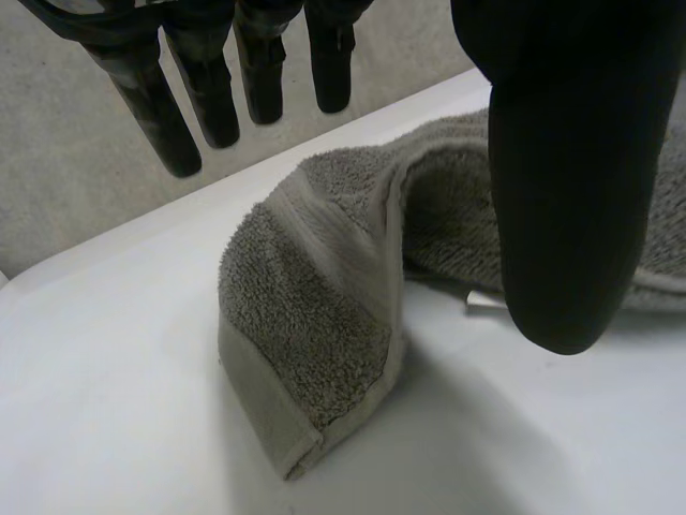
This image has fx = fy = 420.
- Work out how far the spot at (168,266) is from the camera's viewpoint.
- It's roughly 0.421 m from the lens.
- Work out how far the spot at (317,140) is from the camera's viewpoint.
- It's roughly 0.617 m from the lens.
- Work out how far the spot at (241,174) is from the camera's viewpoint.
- It's roughly 0.591 m from the lens.
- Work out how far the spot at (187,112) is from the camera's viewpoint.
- It's roughly 0.573 m from the lens.
